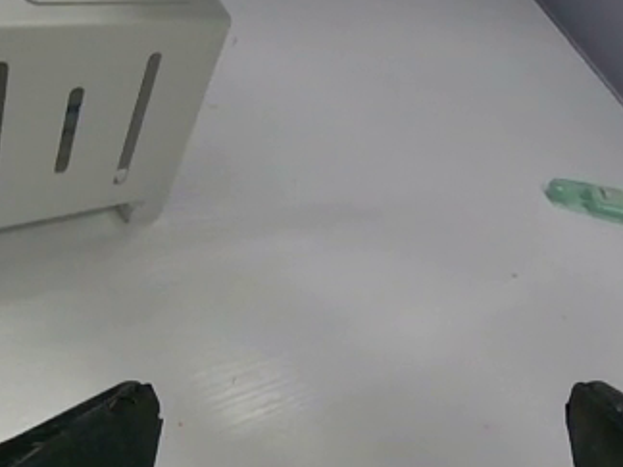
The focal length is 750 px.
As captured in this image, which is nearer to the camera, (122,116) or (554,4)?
(122,116)

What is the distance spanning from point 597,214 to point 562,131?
0.097 m

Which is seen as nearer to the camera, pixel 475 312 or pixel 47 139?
pixel 47 139

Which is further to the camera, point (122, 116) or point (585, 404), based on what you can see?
point (122, 116)

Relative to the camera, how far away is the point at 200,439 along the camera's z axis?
342 mm

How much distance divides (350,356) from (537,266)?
0.186 m

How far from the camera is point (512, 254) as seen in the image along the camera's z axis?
1.702 ft

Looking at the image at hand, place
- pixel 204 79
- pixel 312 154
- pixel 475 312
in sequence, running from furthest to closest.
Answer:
pixel 312 154 → pixel 475 312 → pixel 204 79

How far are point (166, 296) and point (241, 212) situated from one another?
8.0 cm

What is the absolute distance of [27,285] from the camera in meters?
0.360

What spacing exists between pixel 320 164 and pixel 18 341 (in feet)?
0.741

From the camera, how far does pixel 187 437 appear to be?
1.116 ft

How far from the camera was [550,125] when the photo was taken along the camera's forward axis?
2.152 feet

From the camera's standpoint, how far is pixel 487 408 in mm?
420

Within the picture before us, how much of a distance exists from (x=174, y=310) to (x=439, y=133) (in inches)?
10.99

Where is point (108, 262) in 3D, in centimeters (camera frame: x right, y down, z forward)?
(-10.0, 1.5, 38.5)

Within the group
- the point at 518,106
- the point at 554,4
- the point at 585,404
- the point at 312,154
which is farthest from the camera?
the point at 554,4

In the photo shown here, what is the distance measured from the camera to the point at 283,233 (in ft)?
1.462

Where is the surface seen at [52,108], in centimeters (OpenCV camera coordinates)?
(-10.1, -4.8, 31.5)

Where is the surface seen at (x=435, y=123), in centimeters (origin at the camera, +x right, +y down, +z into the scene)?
(9.6, -8.4, 58.4)

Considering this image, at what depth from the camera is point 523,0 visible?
801 millimetres

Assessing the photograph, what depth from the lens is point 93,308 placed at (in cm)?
36.5
